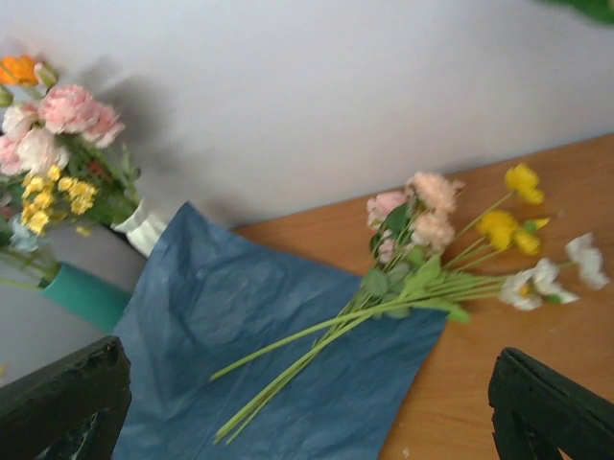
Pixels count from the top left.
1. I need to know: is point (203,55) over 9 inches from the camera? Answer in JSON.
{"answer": true}
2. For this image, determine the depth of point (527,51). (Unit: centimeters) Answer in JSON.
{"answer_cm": 48.1}
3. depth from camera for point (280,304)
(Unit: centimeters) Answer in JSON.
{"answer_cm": 64.2}
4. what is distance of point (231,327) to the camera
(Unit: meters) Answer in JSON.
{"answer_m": 0.657}
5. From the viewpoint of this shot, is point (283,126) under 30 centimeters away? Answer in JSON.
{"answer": false}
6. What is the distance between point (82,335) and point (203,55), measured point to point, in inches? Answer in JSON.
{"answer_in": 27.6}
